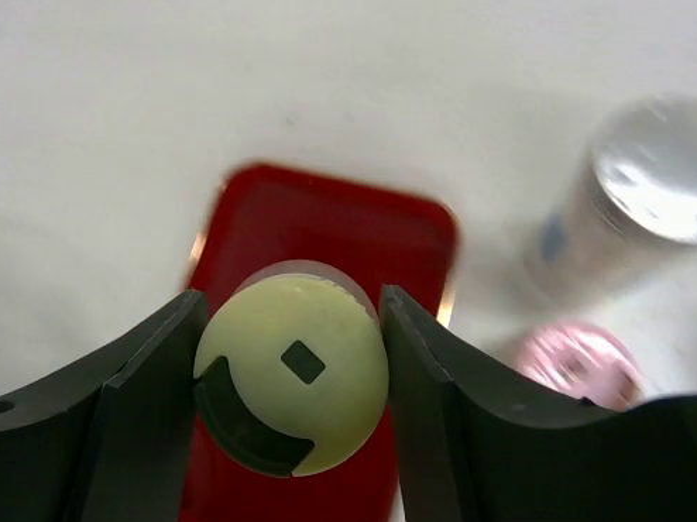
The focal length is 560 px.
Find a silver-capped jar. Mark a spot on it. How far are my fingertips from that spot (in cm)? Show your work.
Where the fingertips would meet: pixel (292, 301), depth ≈ 14.9 cm
Silver-capped jar: pixel (668, 182), depth ≈ 20.2 cm
Ahead = object depth - fingertip depth = 20.2 - 14.9 = 5.3 cm
Right of the fingertips ≈ 13.6 cm
Down from the fingertips ≈ -3.6 cm
Distance = sqrt(ahead^2 + right^2 + down^2) = sqrt(5.3^2 + 13.6^2 + (-3.6)^2) = 15.0 cm
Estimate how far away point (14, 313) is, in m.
0.41
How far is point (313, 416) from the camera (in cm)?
11.4
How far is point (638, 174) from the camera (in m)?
0.20
